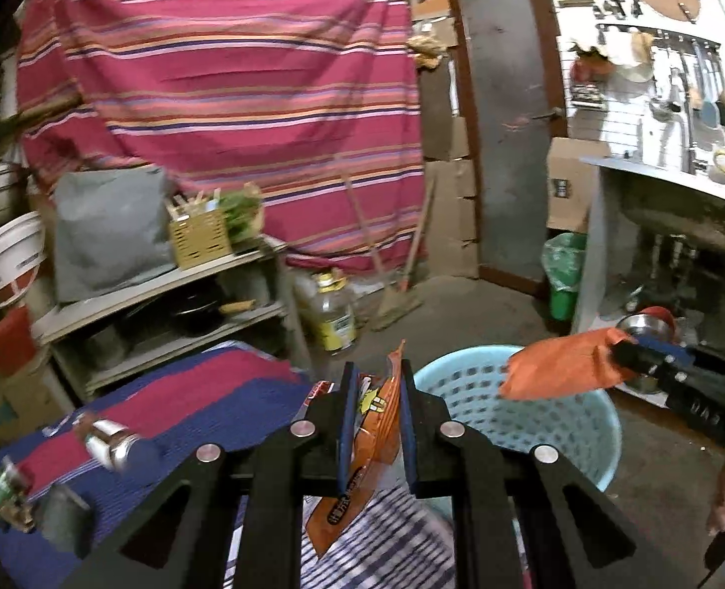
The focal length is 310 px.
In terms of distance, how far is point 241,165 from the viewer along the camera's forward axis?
3.424 ft

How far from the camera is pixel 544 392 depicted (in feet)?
0.701

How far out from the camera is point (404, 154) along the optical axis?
147.6 cm

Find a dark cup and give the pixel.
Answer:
(62,511)

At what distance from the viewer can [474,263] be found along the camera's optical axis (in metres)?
1.720

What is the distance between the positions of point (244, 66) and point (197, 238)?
0.727m

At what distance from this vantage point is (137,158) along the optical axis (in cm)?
77.6

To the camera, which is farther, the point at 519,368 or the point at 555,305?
the point at 555,305

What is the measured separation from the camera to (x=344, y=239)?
1.419m

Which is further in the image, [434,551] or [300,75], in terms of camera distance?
[300,75]

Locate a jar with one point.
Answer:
(110, 441)

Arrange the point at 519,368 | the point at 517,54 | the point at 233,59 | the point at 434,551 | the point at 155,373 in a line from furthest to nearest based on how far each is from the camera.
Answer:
the point at 517,54 > the point at 233,59 > the point at 155,373 > the point at 519,368 > the point at 434,551

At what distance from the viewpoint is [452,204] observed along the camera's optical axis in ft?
5.424

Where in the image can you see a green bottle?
(2, 486)

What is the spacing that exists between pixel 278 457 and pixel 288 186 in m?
1.286

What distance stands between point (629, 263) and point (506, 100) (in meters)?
0.971

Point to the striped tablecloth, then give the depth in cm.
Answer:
(201, 392), 35.8 cm

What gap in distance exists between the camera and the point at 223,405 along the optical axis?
0.337 m

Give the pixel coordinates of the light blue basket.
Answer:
(566, 422)

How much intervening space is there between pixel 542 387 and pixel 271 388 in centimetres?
30.4

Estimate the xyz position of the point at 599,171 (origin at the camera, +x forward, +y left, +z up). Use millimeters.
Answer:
(562, -598, 315)

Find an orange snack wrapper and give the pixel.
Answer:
(371, 447)

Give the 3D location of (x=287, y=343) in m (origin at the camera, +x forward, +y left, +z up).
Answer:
(1.031, 0.259, -0.169)
